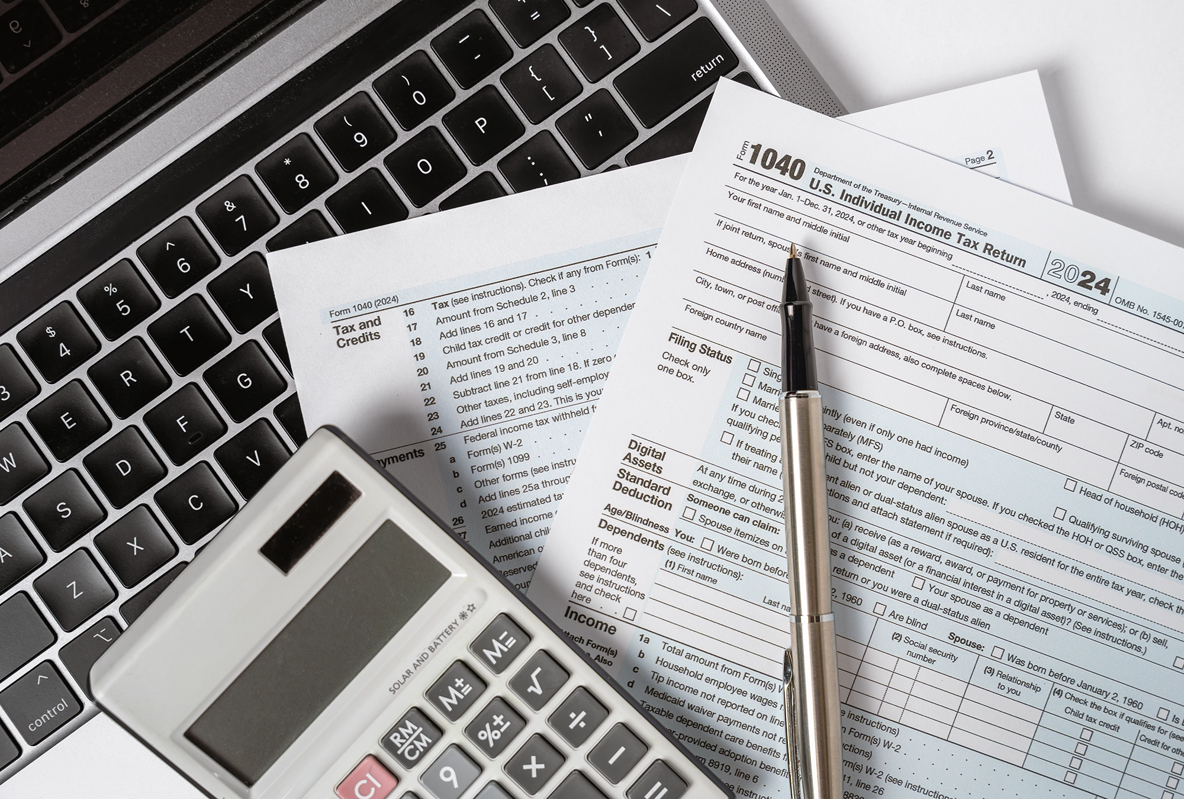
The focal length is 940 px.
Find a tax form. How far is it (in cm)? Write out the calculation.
Pixel: (535, 321)
Opposite edges: (310, 421), (1038, 96)
Apparent size = √((1038 - 310)² + (421 - 96)²) = 797 px
True size ≈ 21.6 cm
Distance = focal length × true size / apparent size = 940 × 21.6 / 797 = 25.5 cm
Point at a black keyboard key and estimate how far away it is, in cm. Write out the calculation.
Pixel: (676, 72)
Opposite edges: (629, 105), (722, 39)
Apparent size = √((722 - 629)² + (105 - 39)²) = 114 px
True size ≈ 3.0 cm
Distance = focal length × true size / apparent size = 940 × 3.0 / 114 = 24.7 cm
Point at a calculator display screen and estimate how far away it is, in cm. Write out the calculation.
Pixel: (317, 653)
Opposite edges: (215, 760), (421, 547)
Apparent size = √((421 - 215)² + (760 - 547)²) = 296 px
True size ≈ 7.3 cm
Distance = focal length × true size / apparent size = 940 × 7.3 / 296 = 23.2 cm
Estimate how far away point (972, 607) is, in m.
0.255
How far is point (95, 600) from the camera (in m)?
0.243
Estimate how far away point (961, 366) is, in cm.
25.6
